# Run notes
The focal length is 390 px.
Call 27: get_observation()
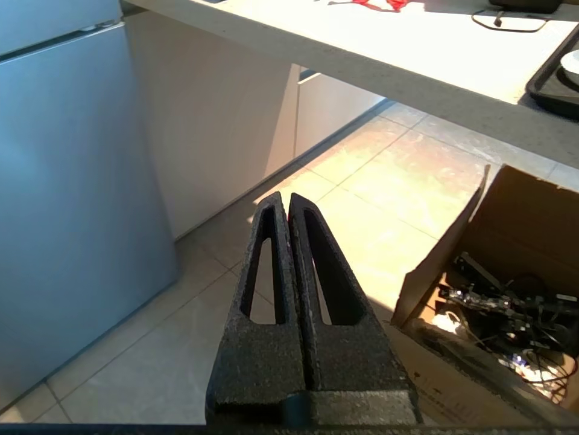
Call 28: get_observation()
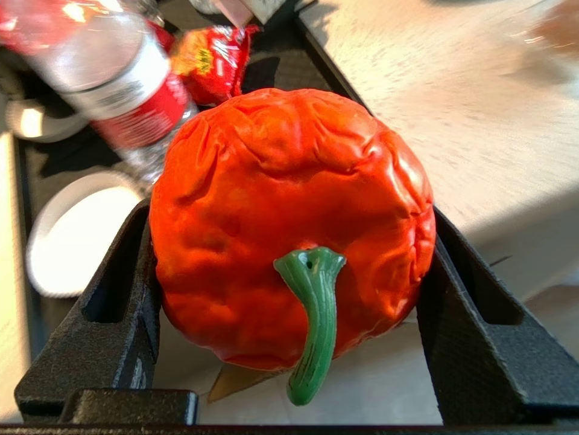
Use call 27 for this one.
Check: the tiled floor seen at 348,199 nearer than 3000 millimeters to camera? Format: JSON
{"result": true}
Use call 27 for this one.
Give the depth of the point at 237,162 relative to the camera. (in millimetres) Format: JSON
{"result_mm": 1255}
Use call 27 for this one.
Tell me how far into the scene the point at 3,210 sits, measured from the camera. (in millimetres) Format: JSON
{"result_mm": 667}
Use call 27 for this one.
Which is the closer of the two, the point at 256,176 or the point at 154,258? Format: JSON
{"result": "point at 154,258"}
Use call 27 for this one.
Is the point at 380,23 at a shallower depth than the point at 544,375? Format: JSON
{"result": true}
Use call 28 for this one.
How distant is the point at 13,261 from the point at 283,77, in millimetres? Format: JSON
{"result_mm": 300}
